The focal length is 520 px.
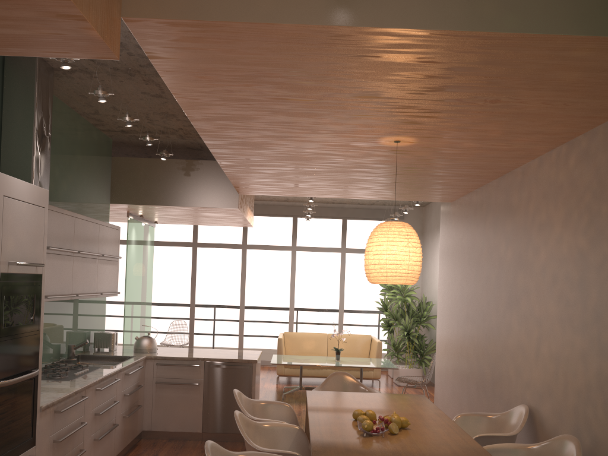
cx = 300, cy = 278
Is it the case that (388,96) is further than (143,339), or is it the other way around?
(143,339)

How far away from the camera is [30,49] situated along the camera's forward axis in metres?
2.04

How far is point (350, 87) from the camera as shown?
278 centimetres

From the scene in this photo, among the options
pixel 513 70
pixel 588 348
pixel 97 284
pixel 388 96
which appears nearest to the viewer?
pixel 513 70

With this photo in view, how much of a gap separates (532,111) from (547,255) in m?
1.25

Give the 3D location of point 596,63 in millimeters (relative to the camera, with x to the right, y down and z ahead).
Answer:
(1346, -977, 2380)

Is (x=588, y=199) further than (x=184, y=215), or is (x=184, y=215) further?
(x=184, y=215)

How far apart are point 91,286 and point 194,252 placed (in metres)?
5.90

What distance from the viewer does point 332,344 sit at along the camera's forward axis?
9533mm

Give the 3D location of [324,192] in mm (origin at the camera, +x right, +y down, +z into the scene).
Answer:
(278, -992, 5990)

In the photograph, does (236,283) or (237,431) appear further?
(236,283)

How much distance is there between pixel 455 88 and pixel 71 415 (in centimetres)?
336

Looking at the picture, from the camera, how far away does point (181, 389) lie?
565 cm

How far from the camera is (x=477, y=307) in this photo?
5.33 m

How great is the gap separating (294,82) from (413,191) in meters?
3.26

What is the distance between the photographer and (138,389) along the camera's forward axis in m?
5.26

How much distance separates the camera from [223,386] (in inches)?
222

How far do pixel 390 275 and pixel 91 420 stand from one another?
8.64 ft

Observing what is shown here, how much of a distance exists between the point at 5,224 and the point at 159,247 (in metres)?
8.02

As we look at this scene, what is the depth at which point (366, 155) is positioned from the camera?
4.23 metres

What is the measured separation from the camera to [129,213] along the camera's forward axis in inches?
283

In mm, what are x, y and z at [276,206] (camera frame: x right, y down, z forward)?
(-487, -1488, 10746)

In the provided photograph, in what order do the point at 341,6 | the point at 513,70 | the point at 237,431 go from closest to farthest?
the point at 341,6 → the point at 513,70 → the point at 237,431
